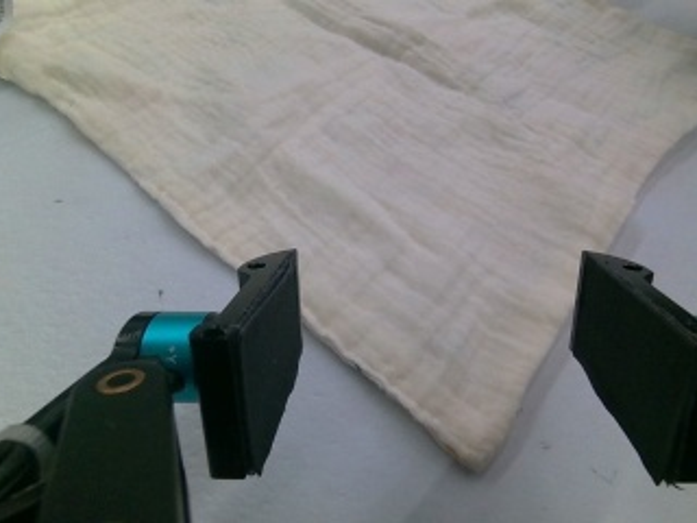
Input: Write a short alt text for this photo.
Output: A cream cloth lies on a pale surface in front of a robot gripper's two black fingers.
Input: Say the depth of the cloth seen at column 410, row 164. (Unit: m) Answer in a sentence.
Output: The camera depth at the cloth seen at column 410, row 164 is 0.201 m.
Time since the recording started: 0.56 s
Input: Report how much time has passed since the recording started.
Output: 0.56 s have passed since the recording started.
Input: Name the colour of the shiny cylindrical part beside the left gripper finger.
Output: The shiny cylindrical part is teal blue with a black end.
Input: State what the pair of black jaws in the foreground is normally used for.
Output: They are normally used for gripping and holding objects.
